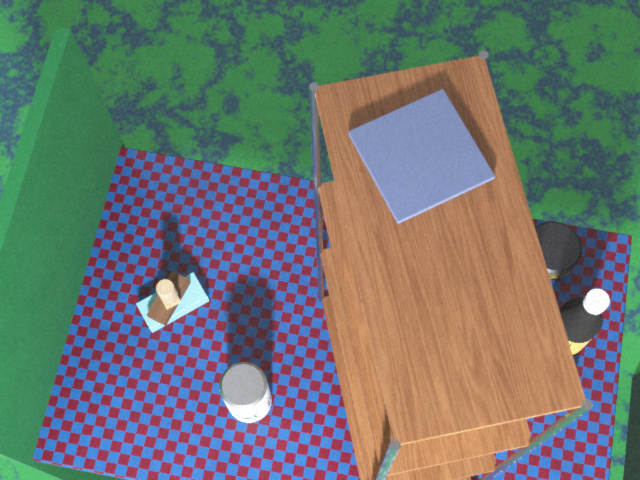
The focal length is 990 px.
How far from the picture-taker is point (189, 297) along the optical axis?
1514 millimetres

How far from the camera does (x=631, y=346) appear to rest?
8.010 feet

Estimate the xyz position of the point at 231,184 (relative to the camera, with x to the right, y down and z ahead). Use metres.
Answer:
(-0.143, -0.089, 1.602)

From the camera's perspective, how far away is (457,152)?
33.85 inches

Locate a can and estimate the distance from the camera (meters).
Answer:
[245, 391], 1.367 meters

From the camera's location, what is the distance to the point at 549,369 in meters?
0.80

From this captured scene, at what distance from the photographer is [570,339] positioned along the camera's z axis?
1.38 meters

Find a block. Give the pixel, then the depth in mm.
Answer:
(158, 305), 1494 mm

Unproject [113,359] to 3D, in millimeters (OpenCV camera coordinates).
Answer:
(-313, 181, 1509)

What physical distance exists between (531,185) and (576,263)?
109.5 cm

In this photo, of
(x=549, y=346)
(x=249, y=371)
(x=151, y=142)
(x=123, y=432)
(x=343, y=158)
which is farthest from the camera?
(x=151, y=142)

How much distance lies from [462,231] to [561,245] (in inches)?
28.60

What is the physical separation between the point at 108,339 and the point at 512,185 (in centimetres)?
84.8

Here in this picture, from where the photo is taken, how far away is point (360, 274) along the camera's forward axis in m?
0.83

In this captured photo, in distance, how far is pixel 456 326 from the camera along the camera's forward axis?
81.5cm

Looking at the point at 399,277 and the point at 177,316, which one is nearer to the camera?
the point at 399,277

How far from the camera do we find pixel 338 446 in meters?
1.46

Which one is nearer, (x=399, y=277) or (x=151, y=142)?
(x=399, y=277)

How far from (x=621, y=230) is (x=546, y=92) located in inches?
16.83
